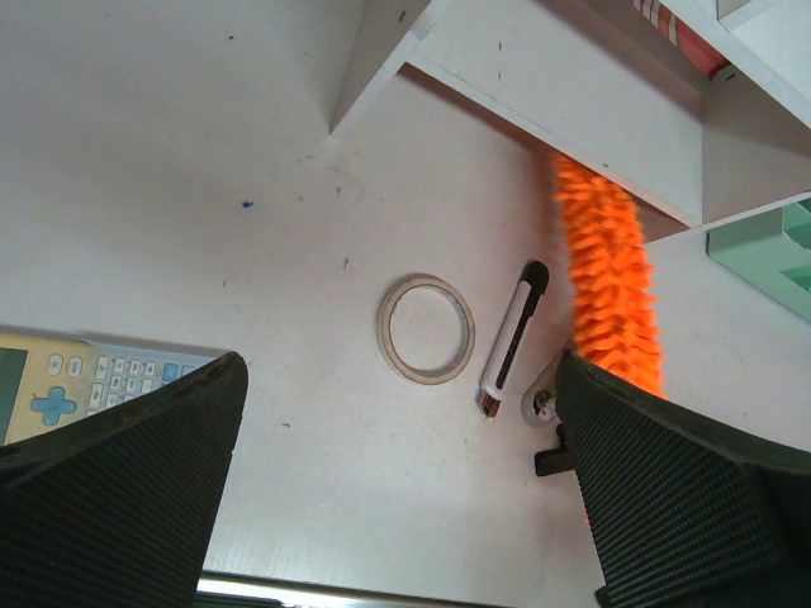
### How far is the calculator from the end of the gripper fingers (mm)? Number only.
246

